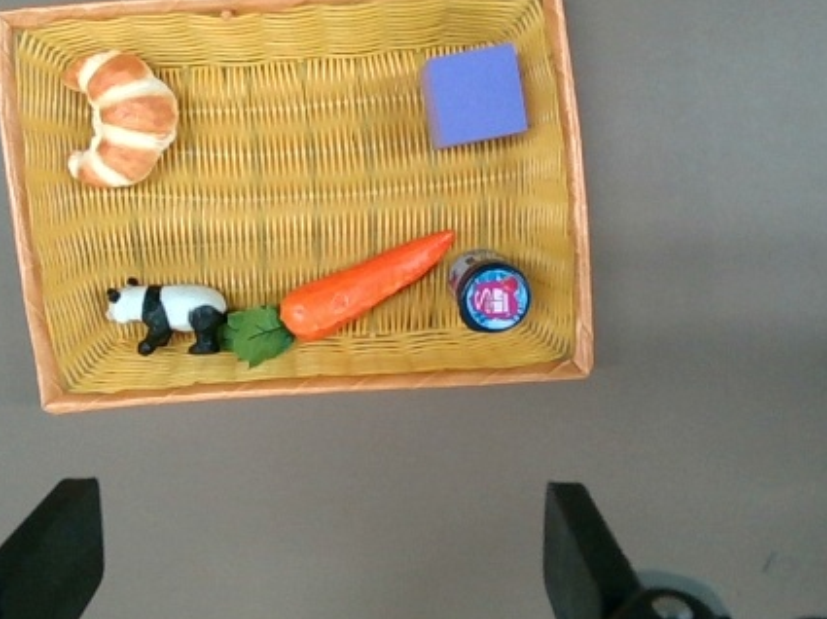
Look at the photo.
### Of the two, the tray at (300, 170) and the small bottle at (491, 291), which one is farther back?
The tray

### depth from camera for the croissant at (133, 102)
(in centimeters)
52.7 centimeters

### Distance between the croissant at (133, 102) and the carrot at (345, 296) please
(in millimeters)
204 millimeters

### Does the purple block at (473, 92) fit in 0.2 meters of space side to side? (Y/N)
Y

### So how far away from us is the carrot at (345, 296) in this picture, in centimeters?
55.4 centimeters

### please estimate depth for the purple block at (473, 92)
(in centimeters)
51.3 centimeters

